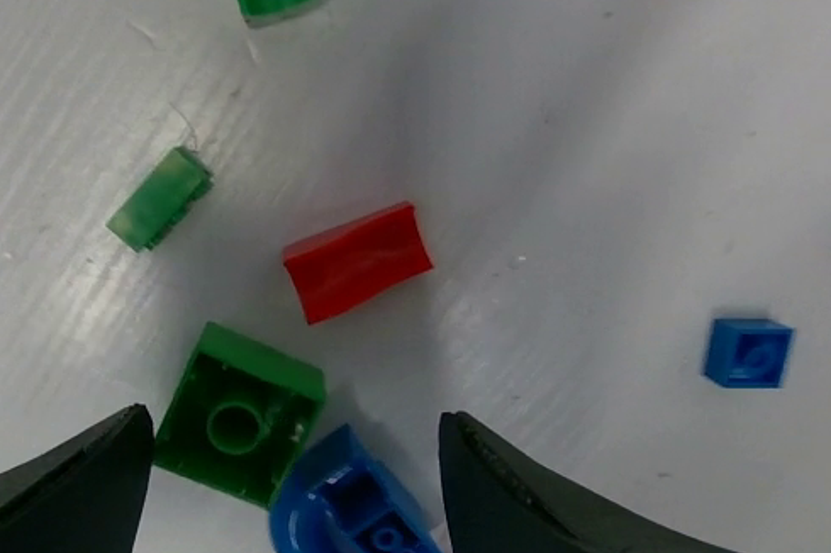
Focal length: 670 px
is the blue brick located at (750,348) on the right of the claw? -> Yep
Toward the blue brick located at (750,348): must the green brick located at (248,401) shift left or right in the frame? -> right
